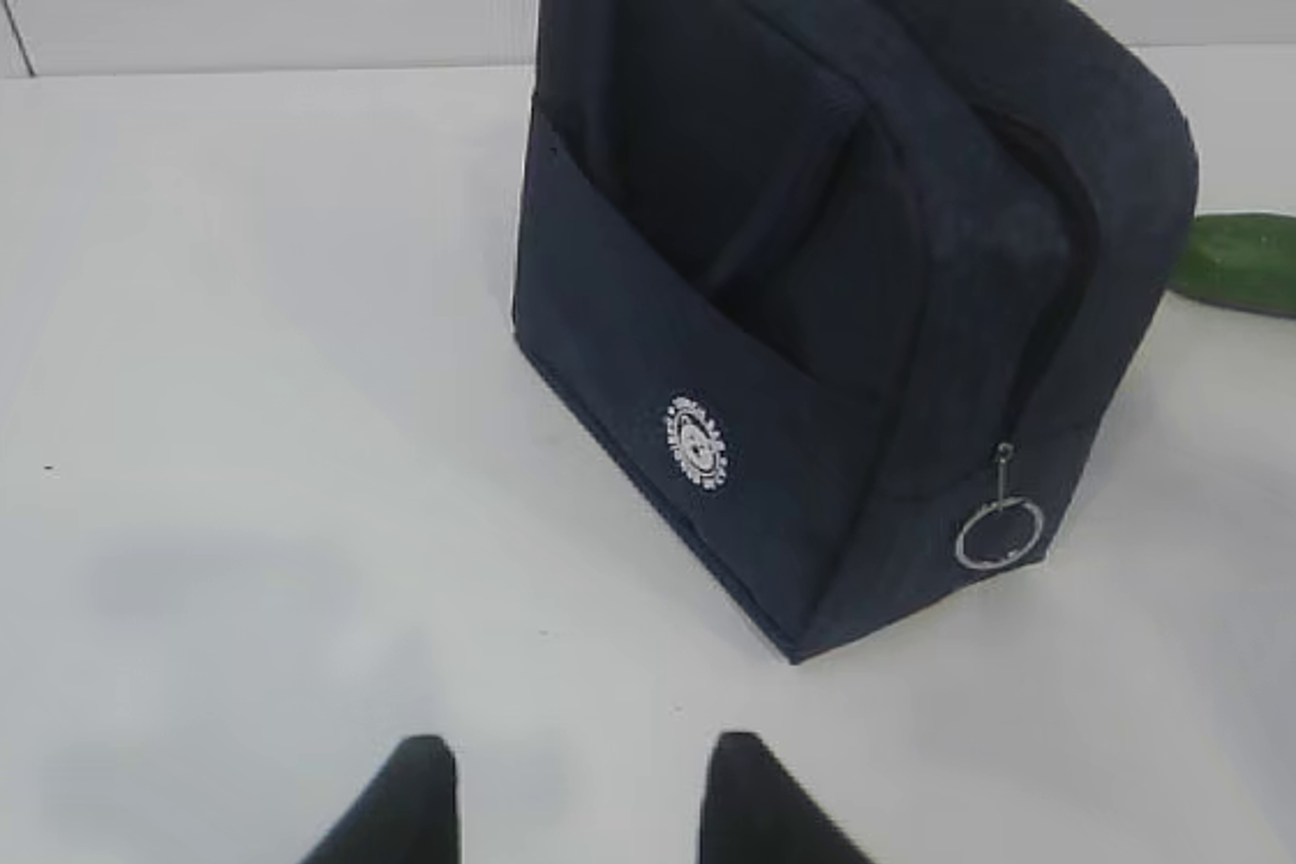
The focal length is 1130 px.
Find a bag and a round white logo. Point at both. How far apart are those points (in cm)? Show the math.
Bag: at (835, 303), depth ≈ 31.2 cm
Round white logo: at (696, 447), depth ≈ 38.9 cm
Difference across the image ≈ 4.5 cm
Depth difference = 38.9 - 31.2 = 7.7 cm
Distance = √(difference across the image² + depth difference²) = √(4.5² + 7.7²) = 8.9 cm
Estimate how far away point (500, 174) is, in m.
0.598
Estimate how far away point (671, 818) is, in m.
0.363
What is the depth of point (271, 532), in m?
0.440
